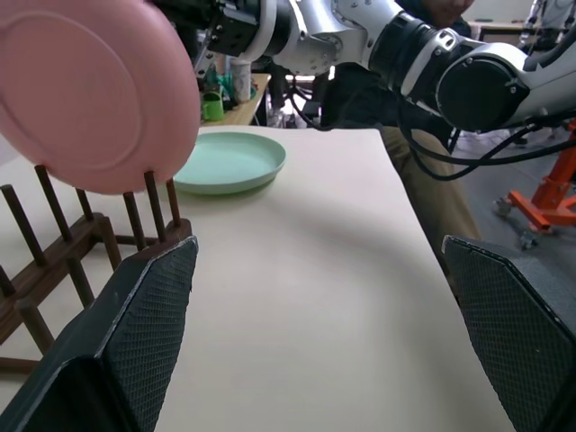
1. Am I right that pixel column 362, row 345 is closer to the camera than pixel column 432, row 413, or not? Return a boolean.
false
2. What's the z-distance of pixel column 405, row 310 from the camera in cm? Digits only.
30.0
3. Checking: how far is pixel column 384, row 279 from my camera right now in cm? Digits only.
33.3
